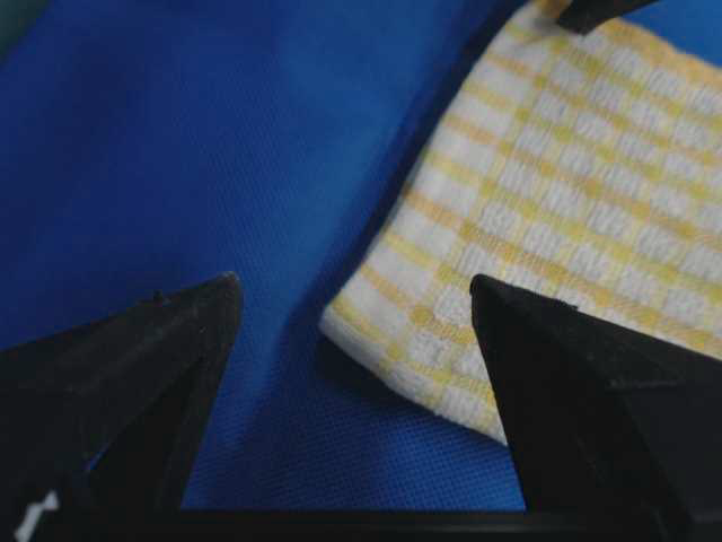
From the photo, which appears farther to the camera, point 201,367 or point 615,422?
point 201,367

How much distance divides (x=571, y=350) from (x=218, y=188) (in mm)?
131

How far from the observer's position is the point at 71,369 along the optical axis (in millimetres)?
98

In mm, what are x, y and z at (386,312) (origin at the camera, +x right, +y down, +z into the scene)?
(10, 12, 189)

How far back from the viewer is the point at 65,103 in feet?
0.732

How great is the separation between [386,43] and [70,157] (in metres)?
0.103

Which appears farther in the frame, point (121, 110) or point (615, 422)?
point (121, 110)

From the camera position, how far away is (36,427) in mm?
89

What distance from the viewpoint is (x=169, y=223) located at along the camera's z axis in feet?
0.685

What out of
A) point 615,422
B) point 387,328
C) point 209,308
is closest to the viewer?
point 615,422

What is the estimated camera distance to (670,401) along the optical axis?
0.091m

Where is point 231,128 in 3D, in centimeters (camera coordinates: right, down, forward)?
(-3.5, -4.2, 21.8)

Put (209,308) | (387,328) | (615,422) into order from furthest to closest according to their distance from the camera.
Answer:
1. (387,328)
2. (209,308)
3. (615,422)

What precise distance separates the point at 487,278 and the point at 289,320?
0.063m

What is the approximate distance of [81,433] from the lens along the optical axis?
9.0 cm

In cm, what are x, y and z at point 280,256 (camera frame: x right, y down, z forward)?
(-1.9, -0.3, 20.4)

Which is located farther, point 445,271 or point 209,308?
point 445,271

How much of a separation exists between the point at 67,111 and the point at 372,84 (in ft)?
0.312

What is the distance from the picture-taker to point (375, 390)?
190 mm

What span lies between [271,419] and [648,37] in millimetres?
158

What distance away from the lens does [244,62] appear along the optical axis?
22.5 centimetres

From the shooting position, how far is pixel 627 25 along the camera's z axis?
0.711 ft

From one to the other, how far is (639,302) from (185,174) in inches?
5.26
